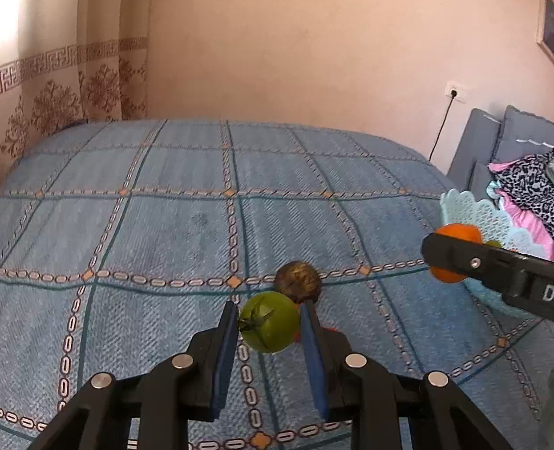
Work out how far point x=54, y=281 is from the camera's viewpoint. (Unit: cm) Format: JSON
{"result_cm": 17.2}

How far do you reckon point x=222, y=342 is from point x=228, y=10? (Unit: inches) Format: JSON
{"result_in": 46.0}

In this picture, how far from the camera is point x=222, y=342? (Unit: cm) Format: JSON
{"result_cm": 8.4}

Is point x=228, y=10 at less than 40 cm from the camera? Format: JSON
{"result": false}

